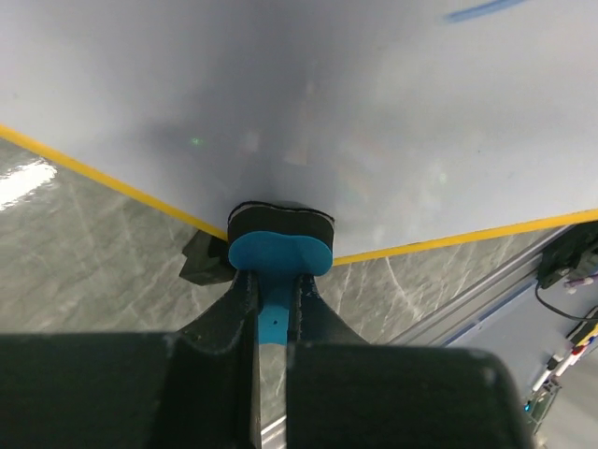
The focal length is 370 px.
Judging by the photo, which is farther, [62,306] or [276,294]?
[62,306]

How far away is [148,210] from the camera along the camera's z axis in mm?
159

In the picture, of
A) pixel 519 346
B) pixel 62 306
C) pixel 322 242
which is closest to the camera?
pixel 322 242

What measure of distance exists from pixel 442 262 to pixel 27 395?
0.981ft

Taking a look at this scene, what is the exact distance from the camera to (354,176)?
0.387 feet

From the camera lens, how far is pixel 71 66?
100mm

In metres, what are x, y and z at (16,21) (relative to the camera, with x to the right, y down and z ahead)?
(-0.074, -0.054, 0.095)

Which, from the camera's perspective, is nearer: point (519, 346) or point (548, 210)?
point (548, 210)

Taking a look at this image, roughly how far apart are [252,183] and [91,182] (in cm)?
6.9

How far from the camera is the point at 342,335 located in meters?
0.081

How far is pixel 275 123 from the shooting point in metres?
0.106

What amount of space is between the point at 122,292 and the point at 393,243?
129 millimetres

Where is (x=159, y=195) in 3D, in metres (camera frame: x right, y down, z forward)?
(-0.049, -0.011, 0.129)

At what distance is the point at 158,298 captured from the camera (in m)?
0.188

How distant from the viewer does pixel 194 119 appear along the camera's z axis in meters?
0.105

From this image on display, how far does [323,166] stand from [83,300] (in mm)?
131

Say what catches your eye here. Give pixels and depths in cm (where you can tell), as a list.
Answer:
- blue stroke (486, 9)
- small blue eraser (278, 251): 12.1 cm

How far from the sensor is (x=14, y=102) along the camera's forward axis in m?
0.109
